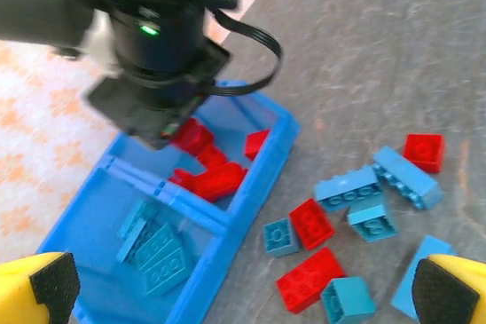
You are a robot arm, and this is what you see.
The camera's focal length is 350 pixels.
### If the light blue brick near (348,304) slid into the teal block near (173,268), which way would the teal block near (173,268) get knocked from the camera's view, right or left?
Left

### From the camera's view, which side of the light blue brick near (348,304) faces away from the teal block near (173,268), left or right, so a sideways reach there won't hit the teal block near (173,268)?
Right

